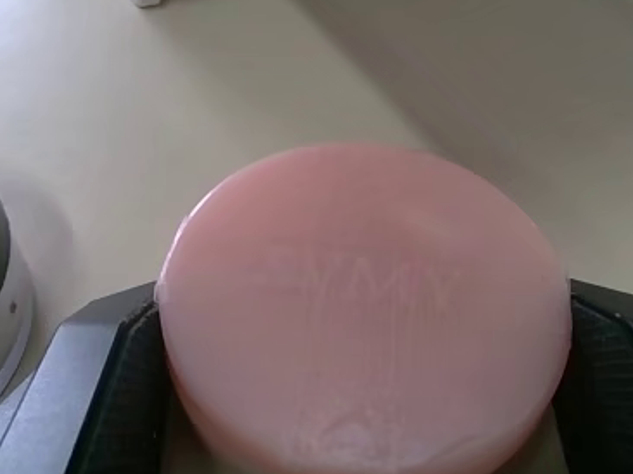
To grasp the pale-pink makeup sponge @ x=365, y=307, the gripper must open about 2 inches.
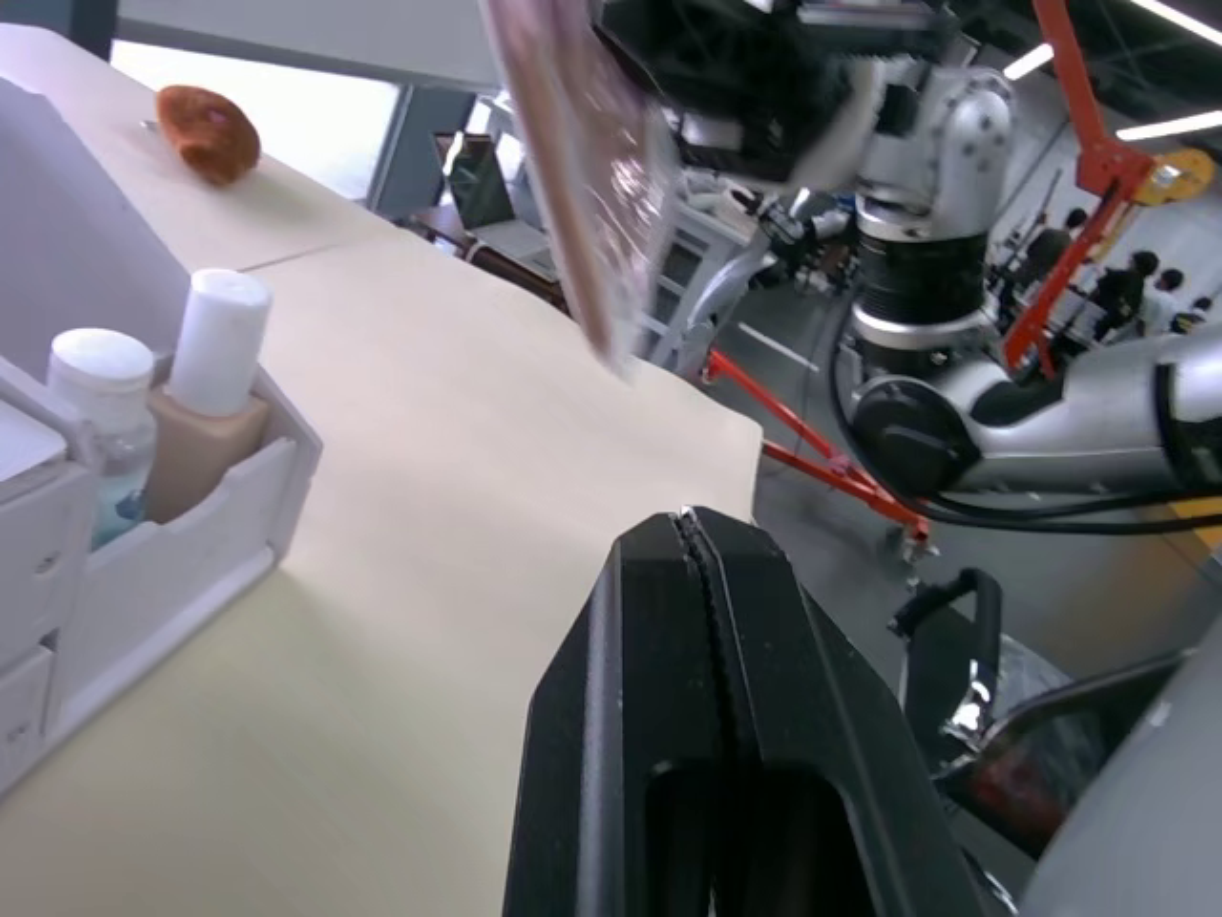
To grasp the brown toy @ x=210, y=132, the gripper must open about 3 inches.
